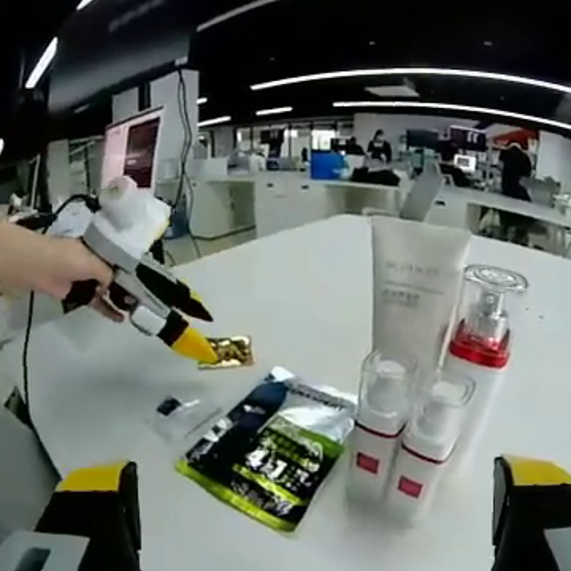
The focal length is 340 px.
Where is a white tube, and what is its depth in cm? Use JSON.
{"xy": [419, 259], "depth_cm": 18.9}
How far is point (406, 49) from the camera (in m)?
3.304
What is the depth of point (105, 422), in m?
0.282
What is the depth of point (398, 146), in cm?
502.0
